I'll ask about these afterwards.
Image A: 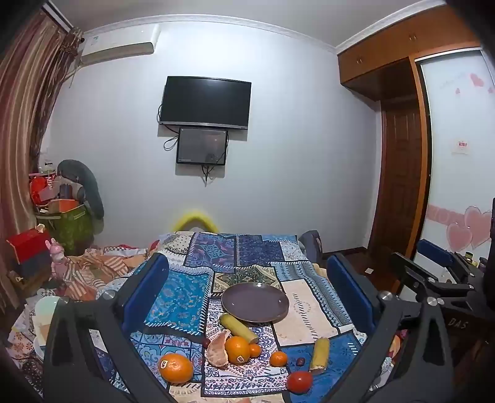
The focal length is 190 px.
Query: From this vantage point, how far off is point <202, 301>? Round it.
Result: 0.47 metres.
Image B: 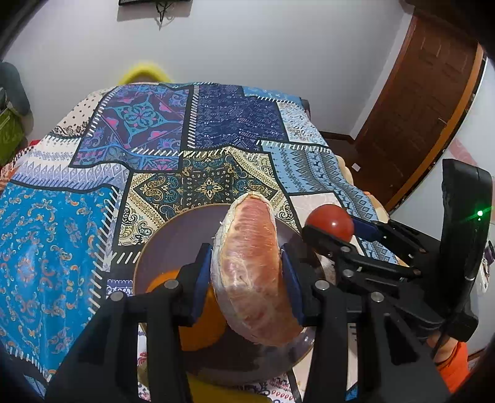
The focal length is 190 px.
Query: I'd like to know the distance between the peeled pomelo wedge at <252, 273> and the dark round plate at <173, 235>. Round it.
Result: 0.12 metres.
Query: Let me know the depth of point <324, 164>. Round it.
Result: 0.38 metres.
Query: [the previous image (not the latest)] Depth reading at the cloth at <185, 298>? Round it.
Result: 0.48 metres.
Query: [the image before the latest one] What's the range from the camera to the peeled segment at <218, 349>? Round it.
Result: 0.30 metres.
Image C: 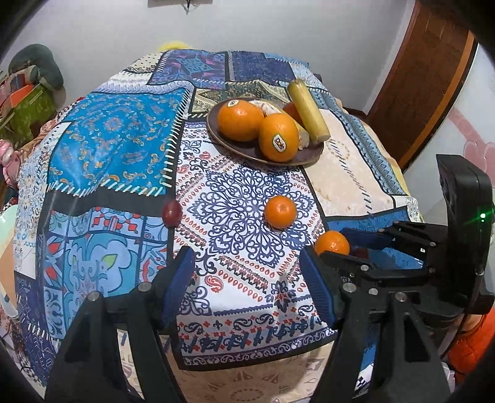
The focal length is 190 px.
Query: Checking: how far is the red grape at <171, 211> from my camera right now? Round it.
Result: 0.18 metres.
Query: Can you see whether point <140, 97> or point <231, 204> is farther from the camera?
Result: Point <140, 97>.
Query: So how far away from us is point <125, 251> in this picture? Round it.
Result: 0.14 metres.
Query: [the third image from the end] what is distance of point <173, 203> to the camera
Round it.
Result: 1.50 metres.
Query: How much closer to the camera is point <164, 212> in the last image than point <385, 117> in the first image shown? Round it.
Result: 1.57 metres.
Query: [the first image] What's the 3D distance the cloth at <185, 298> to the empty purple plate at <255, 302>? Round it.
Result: 0.20 metres.
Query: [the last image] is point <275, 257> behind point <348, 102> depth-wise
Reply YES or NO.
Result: NO.
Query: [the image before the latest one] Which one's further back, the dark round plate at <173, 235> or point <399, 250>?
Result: The dark round plate at <173, 235>.
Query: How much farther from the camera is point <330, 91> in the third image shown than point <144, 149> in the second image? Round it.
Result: 1.27 metres.
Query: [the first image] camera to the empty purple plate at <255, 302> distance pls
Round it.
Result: 0.50 metres.
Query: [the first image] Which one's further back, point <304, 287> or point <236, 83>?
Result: Point <236, 83>.
